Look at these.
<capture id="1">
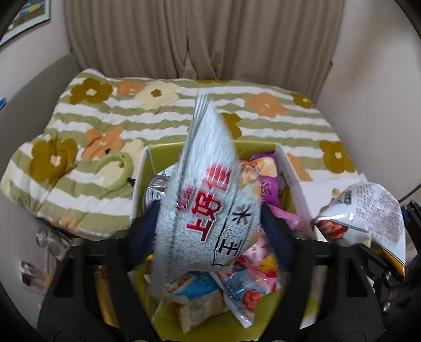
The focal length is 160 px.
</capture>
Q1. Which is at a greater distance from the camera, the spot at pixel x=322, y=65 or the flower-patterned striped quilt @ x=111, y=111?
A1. The spot at pixel x=322, y=65.

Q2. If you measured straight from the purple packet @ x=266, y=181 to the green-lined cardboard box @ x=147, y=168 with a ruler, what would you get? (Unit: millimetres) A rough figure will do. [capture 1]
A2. 188 mm.

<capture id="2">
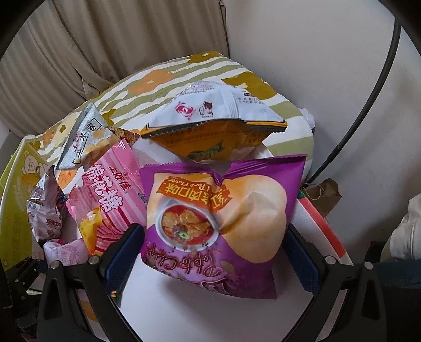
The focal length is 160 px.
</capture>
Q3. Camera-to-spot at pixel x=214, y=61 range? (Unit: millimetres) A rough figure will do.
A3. 680 mm.

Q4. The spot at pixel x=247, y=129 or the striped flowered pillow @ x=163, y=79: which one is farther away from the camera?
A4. The striped flowered pillow @ x=163, y=79.

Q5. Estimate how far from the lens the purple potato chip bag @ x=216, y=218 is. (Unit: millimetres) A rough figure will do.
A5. 80 mm.

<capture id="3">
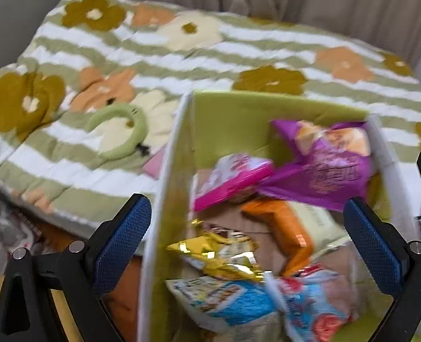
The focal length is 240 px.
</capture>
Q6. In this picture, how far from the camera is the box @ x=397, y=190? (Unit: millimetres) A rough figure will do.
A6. 208 mm.

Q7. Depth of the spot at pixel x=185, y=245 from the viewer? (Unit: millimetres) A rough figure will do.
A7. 201 mm.

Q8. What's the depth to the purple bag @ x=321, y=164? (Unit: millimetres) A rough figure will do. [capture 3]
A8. 222 mm.

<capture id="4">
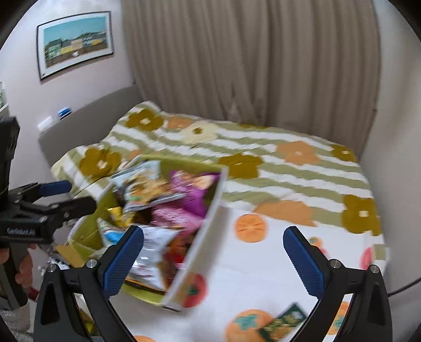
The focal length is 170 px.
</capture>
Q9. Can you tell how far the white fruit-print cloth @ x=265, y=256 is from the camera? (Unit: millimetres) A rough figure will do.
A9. 285 mm.

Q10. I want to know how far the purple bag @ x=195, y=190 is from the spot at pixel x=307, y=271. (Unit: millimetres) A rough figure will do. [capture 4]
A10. 255 mm.

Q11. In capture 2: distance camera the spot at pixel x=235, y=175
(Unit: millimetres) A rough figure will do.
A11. 90 mm.

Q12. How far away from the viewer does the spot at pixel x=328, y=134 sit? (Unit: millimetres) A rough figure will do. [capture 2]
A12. 480 mm.

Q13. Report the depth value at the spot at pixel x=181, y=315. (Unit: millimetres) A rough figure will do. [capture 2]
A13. 103 mm.

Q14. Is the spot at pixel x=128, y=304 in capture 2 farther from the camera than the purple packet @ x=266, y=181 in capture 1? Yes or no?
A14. No.

